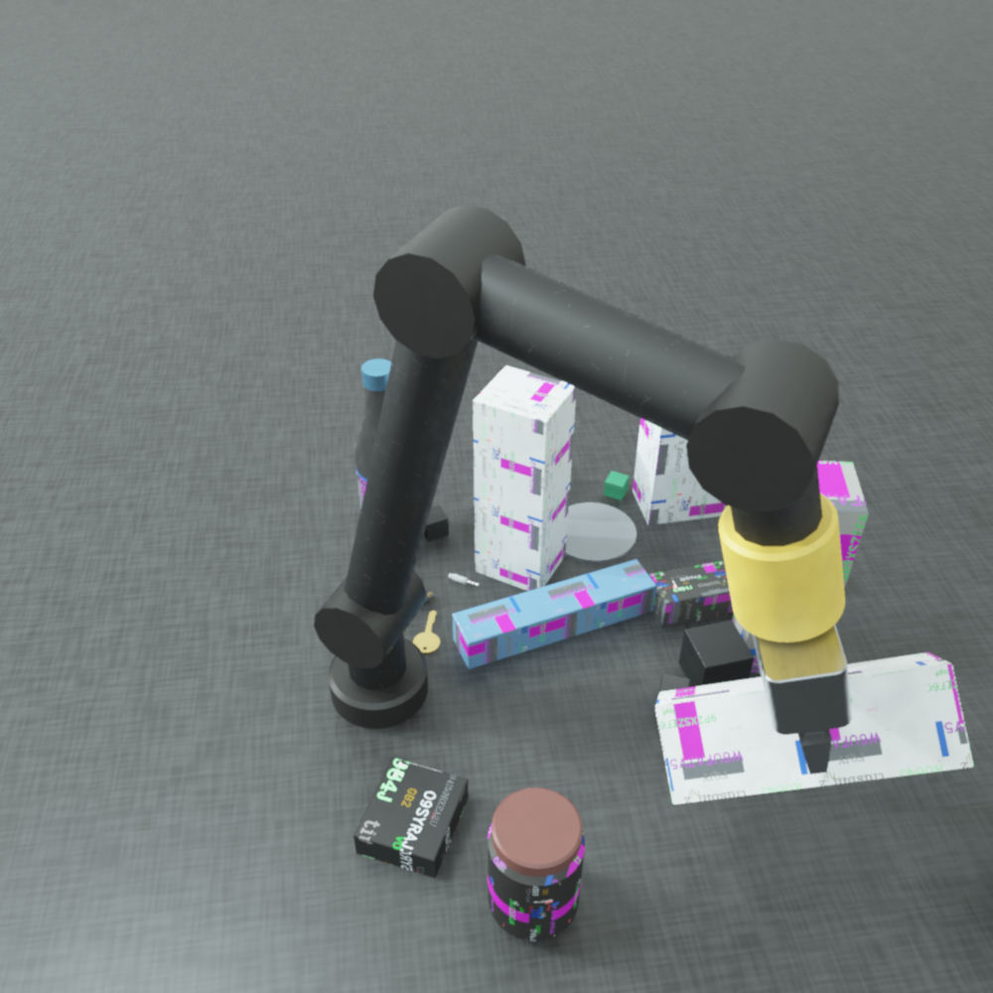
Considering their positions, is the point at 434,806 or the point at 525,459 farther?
the point at 525,459

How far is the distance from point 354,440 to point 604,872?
63.2 centimetres

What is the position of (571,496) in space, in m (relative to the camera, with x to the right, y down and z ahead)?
(0.087, -0.001, 1.164)

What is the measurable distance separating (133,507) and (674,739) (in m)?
0.709

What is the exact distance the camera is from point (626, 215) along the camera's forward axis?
174.4 cm

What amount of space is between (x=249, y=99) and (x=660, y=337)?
1899mm

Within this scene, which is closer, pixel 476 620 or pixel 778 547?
pixel 778 547

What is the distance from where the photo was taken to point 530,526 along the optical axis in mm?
987

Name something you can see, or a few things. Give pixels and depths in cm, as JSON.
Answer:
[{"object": "cube", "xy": [715, 654], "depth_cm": 91.7}]

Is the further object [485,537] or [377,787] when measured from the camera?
[485,537]

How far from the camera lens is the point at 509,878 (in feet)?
2.326

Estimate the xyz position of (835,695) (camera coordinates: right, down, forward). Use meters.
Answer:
(0.207, 0.122, 0.615)

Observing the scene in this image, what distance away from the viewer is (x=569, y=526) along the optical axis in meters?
1.117

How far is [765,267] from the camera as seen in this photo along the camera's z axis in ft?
5.246

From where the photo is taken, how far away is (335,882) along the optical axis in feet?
2.617

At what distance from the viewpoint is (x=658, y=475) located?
1.079 metres

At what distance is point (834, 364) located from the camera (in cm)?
138.1

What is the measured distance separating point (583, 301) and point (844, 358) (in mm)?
919
